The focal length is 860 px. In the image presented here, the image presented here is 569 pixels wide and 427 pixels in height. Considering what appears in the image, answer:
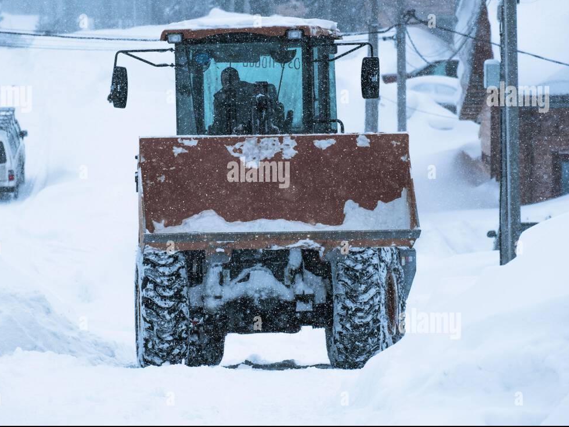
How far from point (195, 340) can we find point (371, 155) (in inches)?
90.7

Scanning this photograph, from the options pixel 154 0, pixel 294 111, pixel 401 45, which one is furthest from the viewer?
pixel 154 0

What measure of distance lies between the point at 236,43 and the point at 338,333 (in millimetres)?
2923

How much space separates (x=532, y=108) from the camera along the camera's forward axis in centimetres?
2525

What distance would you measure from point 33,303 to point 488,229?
15510mm

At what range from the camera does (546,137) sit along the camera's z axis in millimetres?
25592

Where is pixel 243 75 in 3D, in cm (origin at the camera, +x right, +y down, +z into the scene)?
(-39, -130, 803)

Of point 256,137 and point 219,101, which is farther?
point 219,101

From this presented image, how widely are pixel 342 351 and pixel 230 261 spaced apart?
118cm

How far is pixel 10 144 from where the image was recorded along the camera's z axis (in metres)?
25.2

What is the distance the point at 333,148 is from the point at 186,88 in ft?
6.81

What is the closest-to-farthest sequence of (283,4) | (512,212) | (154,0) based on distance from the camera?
(512,212), (283,4), (154,0)

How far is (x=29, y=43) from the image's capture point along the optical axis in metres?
53.0

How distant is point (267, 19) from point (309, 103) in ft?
3.05

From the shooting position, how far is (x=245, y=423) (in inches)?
197

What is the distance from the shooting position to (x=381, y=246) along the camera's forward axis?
6778 millimetres

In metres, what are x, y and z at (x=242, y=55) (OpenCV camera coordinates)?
(-0.39, -1.49, 8.03)

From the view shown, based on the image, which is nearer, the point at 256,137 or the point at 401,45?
the point at 256,137

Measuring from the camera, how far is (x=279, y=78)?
26.5 feet

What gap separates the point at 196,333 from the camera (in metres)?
7.59

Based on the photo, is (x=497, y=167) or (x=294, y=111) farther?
(x=497, y=167)

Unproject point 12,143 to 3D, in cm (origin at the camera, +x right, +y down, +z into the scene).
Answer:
(-822, -212, 2560)

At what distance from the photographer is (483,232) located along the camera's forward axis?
75.8ft
